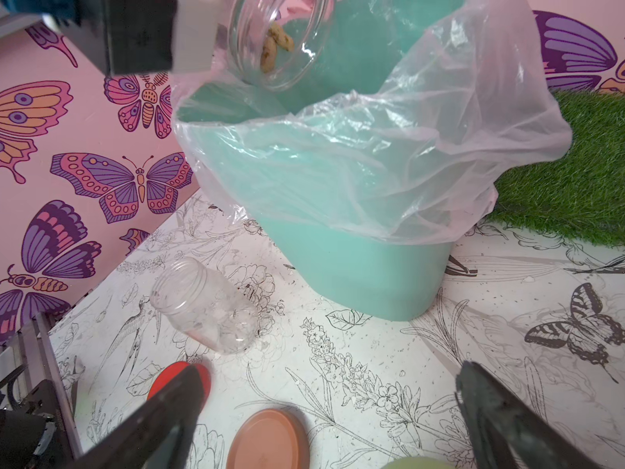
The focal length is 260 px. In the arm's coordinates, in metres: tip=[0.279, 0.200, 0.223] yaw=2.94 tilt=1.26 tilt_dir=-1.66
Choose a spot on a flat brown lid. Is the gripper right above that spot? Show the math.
Flat brown lid: pixel (269, 441)
Going straight down, the gripper lands at: (405, 459)
Error right in the picture ≈ -0.130 m
Error up in the picture ≈ 0.013 m
Picture right, in the arm's axes = (cos(yaw), sin(yaw)) = (cos(2.94), sin(2.94)) = (-0.980, 0.200)
Picture up, in the arm's axes = (-sin(yaw), cos(yaw)) = (-0.200, -0.980)
Move = error right · picture right + error up · picture up = -0.130 · (-0.980, 0.200) + 0.013 · (-0.200, -0.980) = (0.125, -0.039) m
New position = tip + move = (0.279, 0.200) + (0.125, -0.039) = (0.404, 0.161) m
Length of the move = √(0.125² + (-0.039)²) = 0.131 m
Lined up (within 0.02 m)? 0.131 ≥ 0.02, so no
